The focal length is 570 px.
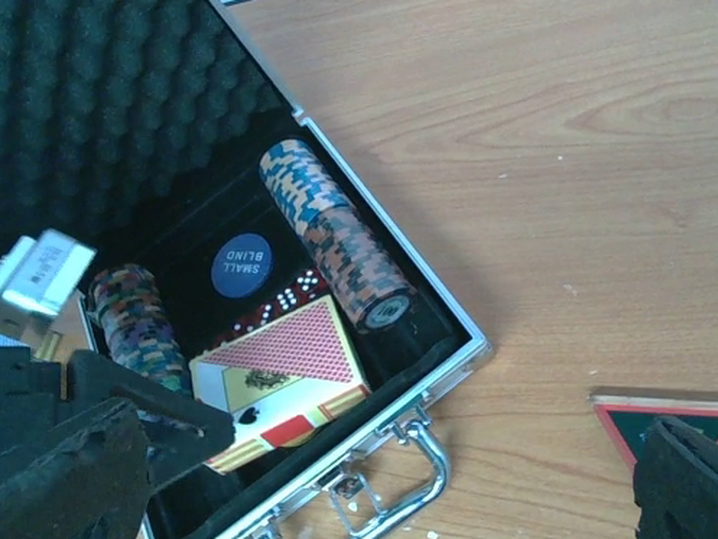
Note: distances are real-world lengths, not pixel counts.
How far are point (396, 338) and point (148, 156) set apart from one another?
0.645 ft

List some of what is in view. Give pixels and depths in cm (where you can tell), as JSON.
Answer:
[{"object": "raised foam lid", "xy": [72, 70], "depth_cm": 29.9}, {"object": "blue small-blind disc", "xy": [241, 265], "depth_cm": 38.6}, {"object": "dark triangular token", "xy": [637, 425]}, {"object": "metal handle", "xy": [387, 519], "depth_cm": 28.3}]

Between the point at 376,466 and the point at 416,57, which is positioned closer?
the point at 376,466

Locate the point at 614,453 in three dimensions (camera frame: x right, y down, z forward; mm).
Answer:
(120, 86, 263)

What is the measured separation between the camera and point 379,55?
430 mm

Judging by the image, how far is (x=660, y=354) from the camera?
0.271 m

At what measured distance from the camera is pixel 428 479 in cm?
29.2

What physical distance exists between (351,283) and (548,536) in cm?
15.4

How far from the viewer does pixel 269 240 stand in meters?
0.387

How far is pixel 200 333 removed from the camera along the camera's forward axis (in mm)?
372

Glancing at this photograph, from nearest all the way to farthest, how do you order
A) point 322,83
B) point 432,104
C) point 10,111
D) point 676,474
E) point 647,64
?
point 676,474
point 10,111
point 647,64
point 432,104
point 322,83

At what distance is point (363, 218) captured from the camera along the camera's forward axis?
339 mm

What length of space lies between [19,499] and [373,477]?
0.254 meters

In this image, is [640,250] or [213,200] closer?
[640,250]

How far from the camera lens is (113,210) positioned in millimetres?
381

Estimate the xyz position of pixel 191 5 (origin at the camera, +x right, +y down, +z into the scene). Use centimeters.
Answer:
(-9.2, -14.5, 30.6)

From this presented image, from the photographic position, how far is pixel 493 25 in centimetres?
39.8

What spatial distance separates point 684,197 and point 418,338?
164 millimetres
